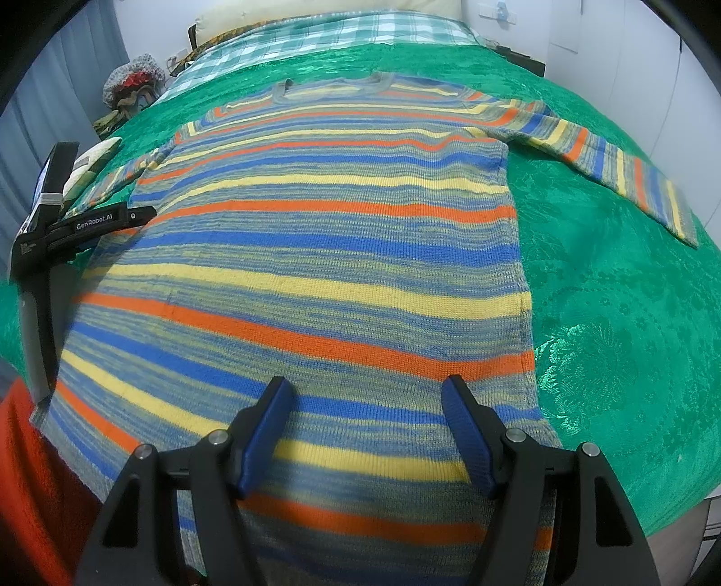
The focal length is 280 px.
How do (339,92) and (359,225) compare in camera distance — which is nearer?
(359,225)

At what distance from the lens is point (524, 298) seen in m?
0.11

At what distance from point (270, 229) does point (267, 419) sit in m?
0.11

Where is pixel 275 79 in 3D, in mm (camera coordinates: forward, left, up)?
(393, 179, 452)

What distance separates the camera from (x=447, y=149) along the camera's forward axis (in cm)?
18.1

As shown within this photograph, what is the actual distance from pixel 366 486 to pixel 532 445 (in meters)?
0.06

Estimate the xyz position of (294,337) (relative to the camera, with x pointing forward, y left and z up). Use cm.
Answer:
(11.5, 3.0, -1.3)

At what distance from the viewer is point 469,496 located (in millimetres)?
82

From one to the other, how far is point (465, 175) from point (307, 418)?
17.1 cm

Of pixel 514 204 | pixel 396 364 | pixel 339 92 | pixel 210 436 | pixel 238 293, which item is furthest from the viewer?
pixel 339 92

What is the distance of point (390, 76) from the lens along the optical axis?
0.975 ft

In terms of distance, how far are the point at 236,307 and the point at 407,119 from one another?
0.22 meters

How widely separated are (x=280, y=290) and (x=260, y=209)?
0.07m

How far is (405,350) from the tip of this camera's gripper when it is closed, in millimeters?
31

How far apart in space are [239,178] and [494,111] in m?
0.28

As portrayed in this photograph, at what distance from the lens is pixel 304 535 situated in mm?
79

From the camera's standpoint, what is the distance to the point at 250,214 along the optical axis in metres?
0.16

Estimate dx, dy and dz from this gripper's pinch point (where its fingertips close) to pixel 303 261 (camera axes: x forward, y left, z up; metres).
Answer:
(0.006, 0.032, 0.059)

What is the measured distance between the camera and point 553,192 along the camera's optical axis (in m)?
0.16

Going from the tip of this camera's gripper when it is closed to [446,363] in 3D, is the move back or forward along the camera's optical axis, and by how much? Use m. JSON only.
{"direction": "back", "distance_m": 0.022}

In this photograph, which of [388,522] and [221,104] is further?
[221,104]

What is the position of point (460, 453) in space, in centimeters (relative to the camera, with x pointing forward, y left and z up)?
(8.2, -3.3, -5.0)

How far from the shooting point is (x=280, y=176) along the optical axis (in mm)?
178

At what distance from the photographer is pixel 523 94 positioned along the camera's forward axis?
10.83 inches

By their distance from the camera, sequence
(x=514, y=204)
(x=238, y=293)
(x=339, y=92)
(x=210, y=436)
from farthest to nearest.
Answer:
(x=339, y=92)
(x=514, y=204)
(x=238, y=293)
(x=210, y=436)

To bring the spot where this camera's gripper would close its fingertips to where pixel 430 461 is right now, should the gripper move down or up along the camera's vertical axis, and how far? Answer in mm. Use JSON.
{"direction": "down", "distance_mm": 20}

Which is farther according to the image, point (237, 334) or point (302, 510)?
point (237, 334)
